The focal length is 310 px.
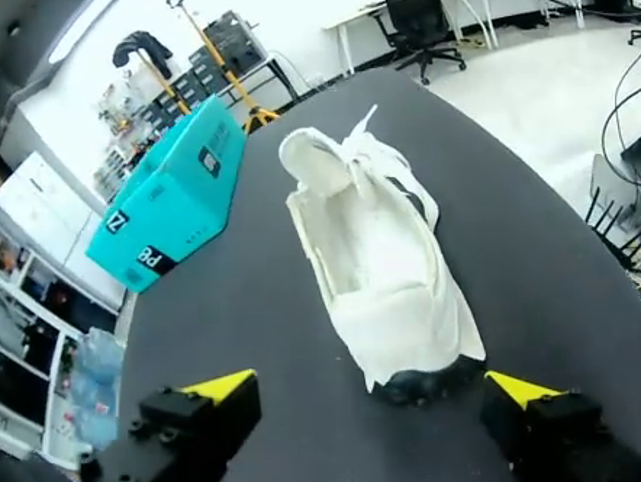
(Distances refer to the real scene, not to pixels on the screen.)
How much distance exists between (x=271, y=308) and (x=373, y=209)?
0.182m

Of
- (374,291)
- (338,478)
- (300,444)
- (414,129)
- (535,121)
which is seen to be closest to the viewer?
(374,291)

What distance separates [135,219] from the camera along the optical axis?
0.451 metres

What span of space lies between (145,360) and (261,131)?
594 millimetres

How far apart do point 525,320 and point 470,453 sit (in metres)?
0.106

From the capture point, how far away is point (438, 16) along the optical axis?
186.6cm

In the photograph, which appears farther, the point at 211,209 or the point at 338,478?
the point at 211,209

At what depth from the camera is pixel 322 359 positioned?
0.256m

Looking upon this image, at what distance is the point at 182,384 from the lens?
336 mm

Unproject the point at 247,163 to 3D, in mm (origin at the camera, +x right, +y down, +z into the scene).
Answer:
(-165, -173, 654)

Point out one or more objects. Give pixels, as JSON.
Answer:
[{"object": "shoe", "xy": [383, 254]}]

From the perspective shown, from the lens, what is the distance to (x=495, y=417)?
0.076m

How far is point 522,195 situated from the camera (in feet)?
0.817

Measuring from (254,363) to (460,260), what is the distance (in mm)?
226

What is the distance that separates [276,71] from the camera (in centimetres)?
268.3

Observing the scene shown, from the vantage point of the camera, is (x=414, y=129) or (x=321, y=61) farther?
(x=321, y=61)

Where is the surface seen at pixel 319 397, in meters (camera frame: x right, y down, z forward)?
(-0.004, 0.131, 0.235)

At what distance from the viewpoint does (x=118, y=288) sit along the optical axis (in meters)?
2.677
